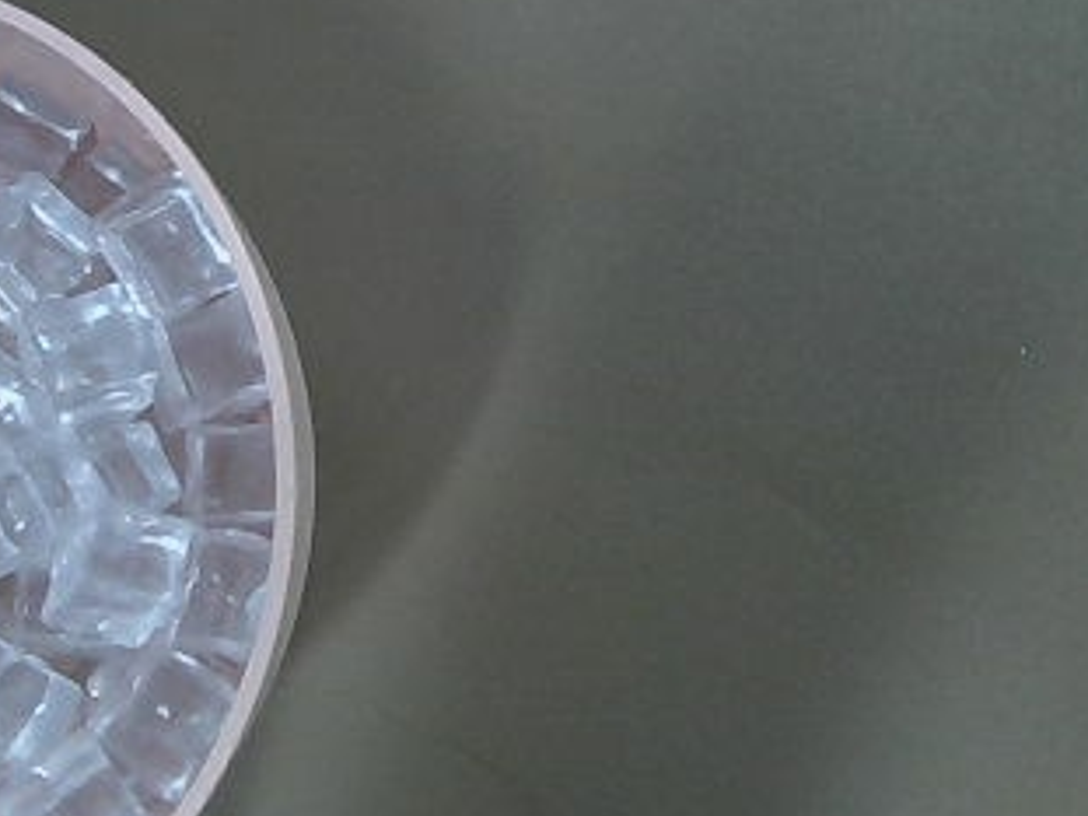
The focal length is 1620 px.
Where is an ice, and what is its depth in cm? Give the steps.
Pixel: (162, 243)
Edge pixels: (134, 194), (193, 301)
Size in the image = sqrt((193 - 134)^2 + (301 - 194)^2) = 122 px
Physical size: about 2.4 cm
Depth = focal length * physical size / size in the image = 1620 * 2.4 / 122 = 31.9 cm
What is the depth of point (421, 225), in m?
0.38
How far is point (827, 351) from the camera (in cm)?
35.2
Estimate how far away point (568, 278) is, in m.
0.37
